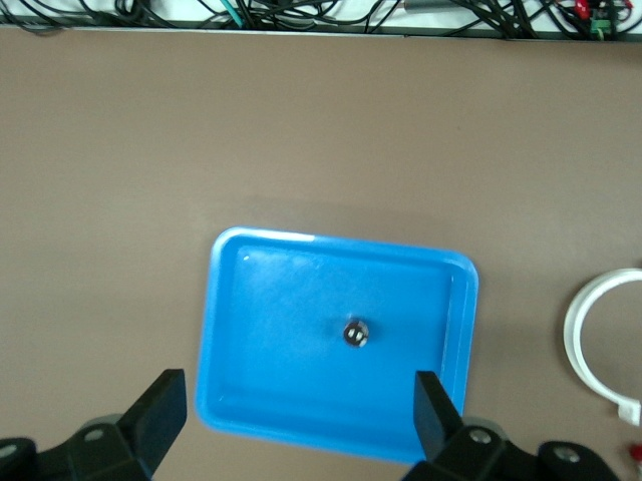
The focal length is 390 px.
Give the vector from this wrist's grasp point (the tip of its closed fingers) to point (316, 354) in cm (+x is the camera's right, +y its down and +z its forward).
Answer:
(0.0, 8.2, 34.8)

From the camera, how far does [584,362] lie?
1.524 ft

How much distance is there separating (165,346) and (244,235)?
0.194 metres

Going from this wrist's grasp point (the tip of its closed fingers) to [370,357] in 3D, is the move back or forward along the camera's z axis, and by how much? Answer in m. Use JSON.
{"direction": "forward", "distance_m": 0.342}

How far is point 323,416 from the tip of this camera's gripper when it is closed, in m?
0.385

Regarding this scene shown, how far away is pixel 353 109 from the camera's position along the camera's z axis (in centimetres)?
51.0

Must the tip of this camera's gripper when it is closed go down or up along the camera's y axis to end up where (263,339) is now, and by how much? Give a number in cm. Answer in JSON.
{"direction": "down", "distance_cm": 6.4}

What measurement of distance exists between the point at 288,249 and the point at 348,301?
0.104 m

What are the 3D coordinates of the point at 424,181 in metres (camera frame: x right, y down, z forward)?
(0.130, -0.081, 0.501)

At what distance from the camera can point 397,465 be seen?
19.83 inches

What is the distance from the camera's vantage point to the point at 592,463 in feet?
0.302

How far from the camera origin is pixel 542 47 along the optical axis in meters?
0.490

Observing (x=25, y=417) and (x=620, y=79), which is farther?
(x=25, y=417)

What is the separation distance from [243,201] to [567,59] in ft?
1.487

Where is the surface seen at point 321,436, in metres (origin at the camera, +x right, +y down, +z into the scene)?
(-0.003, 0.244, 0.491)

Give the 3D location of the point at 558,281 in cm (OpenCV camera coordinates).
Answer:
(29.5, 4.6, 48.6)

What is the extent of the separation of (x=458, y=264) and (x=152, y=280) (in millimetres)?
404

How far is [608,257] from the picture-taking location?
480 mm

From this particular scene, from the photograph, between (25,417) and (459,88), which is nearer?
(459,88)

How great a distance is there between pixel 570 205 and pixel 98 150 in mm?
633

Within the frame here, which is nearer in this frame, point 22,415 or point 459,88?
point 459,88

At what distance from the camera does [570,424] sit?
19.07 inches

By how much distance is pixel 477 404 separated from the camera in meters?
0.495

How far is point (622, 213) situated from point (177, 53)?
619mm

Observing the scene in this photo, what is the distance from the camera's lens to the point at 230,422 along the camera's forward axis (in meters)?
0.498
